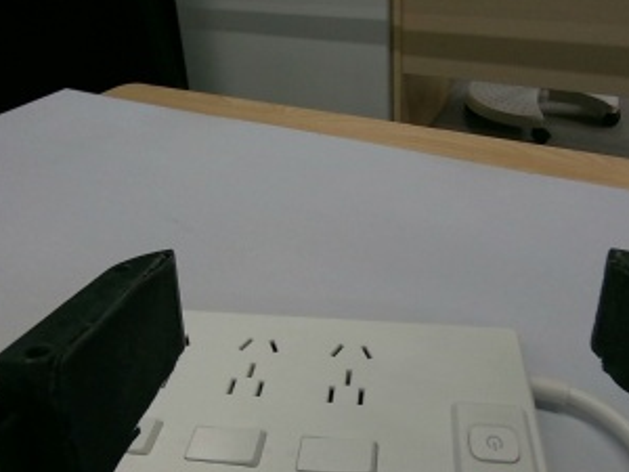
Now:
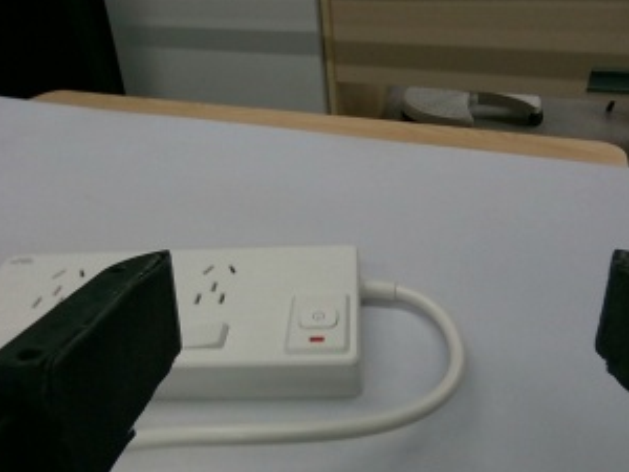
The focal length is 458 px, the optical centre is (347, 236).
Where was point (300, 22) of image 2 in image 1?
[369, 8]
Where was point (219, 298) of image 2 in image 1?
[357, 397]
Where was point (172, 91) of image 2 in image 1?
[233, 77]
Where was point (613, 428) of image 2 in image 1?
out of view
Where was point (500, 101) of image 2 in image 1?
[574, 99]
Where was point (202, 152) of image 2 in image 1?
[294, 170]
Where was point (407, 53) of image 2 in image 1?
[482, 46]
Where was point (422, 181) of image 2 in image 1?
[560, 227]
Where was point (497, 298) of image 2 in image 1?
out of view
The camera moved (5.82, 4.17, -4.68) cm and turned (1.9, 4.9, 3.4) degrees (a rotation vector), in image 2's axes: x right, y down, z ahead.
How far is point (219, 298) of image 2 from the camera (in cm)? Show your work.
Same point in image 1: (357, 397)
Lens distortion: small
Corrected for the turn = (357, 397) rotated by (-1.9, -4.9, -3.4) degrees = (328, 415)
Shift in y = 415 - 298 = 117 px
Pixels from centre = 415 - 236 = 179 px
Depth = (focal length * move down - pixels from centre * move ahead) / shift = (458 * 4.17 - 179 * (-4.68)) / 117 = (1909.86 - (-837.72)) / 117 = 2747.58 / 117 = 23.5 cm
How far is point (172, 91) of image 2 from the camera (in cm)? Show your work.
Same point in image 1: (233, 77)
Lens distortion: small
Corrected for the turn = (233, 77) rotated by (-1.9, -4.9, -3.4) degrees = (183, 98)
Shift in x = 183 - 172 = 11 px
Pixels from centre = 183 - 347 = -164 px
Depth = (focal length * move right - pixels from centre * move ahead) / shift = (458 * 5.82 - (-164) * (-4.68)) / 11 = (2665.56 - 767.52) / 11 = 1898.04 / 11 = 172.5 cm
